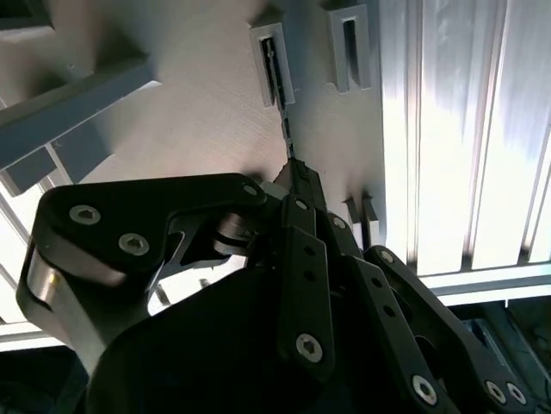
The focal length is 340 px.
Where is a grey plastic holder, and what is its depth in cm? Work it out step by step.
Pixel: (356, 13)
Endpoints: (332, 50), (368, 47)
Apparent size = √((368 - 332)² + (50 - 47)²) = 36 px
Physical size ≈ 1.6 cm
Distance from the camera = focal length × physical size / apparent size = 340 × 1.6 / 36 = 15.1 cm
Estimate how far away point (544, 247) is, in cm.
23.7
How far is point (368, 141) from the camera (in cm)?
19.5
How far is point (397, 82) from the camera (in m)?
0.181
